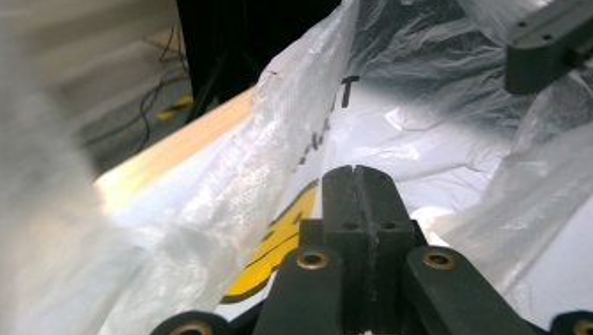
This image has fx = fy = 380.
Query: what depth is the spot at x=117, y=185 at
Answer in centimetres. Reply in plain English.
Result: From the viewpoint of this photo, the spot at x=117, y=185 is 41.4 cm away.
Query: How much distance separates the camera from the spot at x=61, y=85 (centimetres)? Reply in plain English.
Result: From where the picture was taken, the spot at x=61, y=85 is about 141.8 cm away.
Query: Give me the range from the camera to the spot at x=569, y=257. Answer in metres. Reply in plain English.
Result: Seen from the camera, the spot at x=569, y=257 lies at a depth of 0.365 m.
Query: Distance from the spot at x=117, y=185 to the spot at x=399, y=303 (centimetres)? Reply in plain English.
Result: The Euclidean distance from the spot at x=399, y=303 to the spot at x=117, y=185 measures 39.7 cm.
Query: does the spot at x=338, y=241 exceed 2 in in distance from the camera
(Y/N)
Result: Y
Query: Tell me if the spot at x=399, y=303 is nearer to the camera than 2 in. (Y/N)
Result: N
